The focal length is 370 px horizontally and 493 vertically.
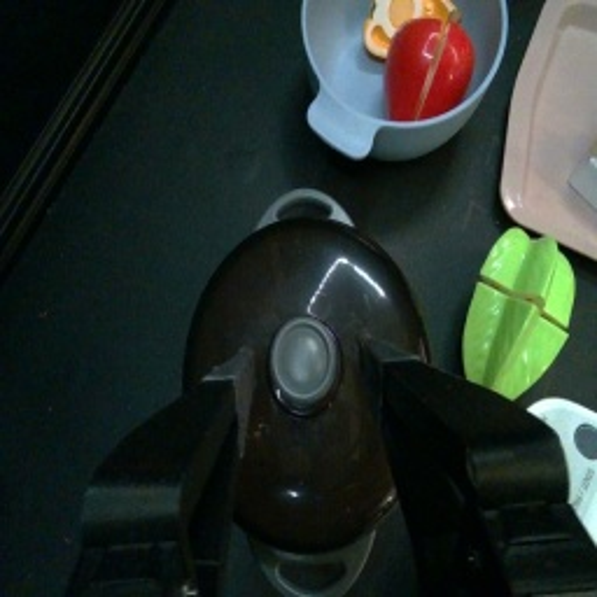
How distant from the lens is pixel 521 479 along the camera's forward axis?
7.1cm

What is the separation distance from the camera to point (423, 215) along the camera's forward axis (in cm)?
27.4

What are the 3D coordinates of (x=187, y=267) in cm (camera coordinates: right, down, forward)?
(-8.8, -2.0, 28.9)

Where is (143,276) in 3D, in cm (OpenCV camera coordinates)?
(-12.5, -1.5, 29.1)

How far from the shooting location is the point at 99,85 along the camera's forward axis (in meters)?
0.34

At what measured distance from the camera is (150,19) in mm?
346

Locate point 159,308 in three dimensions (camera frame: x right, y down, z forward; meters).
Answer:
(-0.109, 0.005, 0.285)

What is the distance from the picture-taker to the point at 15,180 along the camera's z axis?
31.7 cm

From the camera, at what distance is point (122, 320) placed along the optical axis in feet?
0.94

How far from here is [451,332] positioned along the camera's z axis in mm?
255

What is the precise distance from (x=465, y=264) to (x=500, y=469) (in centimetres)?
21.4

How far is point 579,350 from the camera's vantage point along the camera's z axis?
0.791ft

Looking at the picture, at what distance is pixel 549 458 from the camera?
0.07 m
